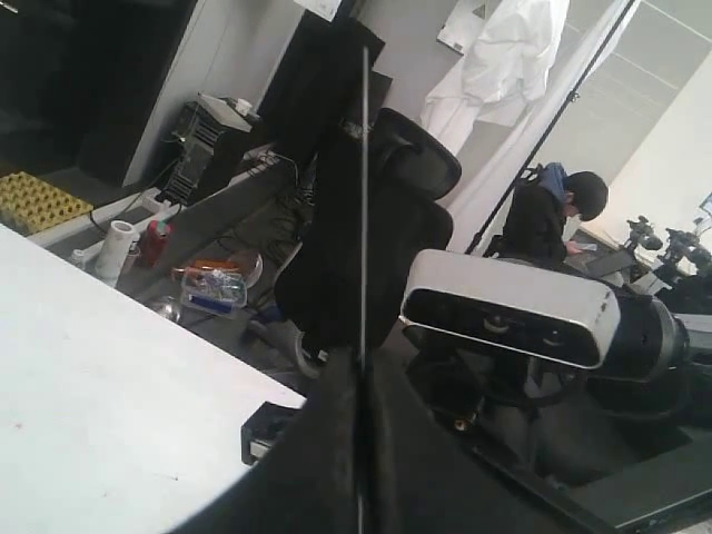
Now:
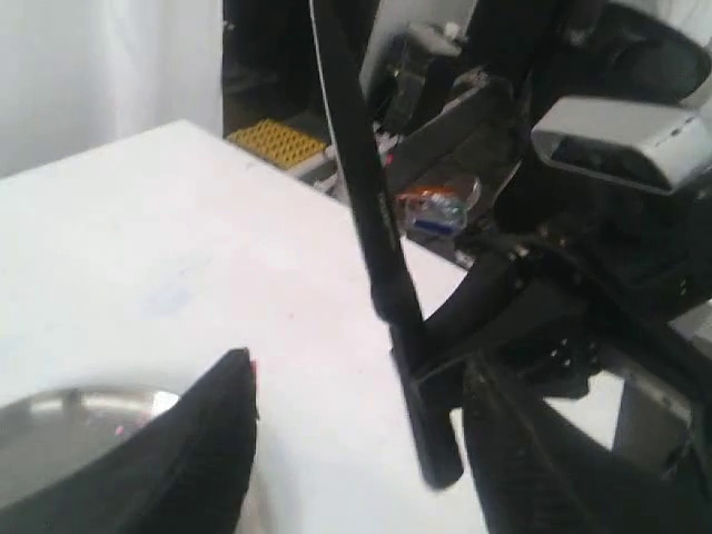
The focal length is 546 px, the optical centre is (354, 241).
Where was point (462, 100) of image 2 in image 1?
[249, 175]
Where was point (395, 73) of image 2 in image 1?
[182, 140]
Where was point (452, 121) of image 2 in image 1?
[238, 195]
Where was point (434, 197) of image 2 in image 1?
[214, 272]
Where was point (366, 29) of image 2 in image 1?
[152, 92]
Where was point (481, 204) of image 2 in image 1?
[262, 282]
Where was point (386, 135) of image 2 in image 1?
[166, 202]
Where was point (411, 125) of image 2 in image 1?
[195, 194]
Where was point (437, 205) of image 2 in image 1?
[217, 281]
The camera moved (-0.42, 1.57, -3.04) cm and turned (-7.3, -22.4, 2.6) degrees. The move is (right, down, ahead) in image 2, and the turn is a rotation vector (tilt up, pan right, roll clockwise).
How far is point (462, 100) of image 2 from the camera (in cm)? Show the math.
Match in image 1: (249, 175)
Lens distortion: small
Without the rotation = (249, 175) rotated by (7.3, 22.4, -2.6) degrees = (461, 102)
Disparity in y = 102 - 100 = 2 px, too small to triangulate
Depth by eye ≈ 360.1 cm
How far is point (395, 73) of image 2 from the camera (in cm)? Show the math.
Match in image 1: (182, 140)
Lens distortion: small
Without the rotation = (182, 140) rotated by (7.3, 22.4, -2.6) degrees = (393, 75)
Disparity in x = 393 - 395 = -2 px, too small to triangulate
Depth by eye ≈ 283.7 cm
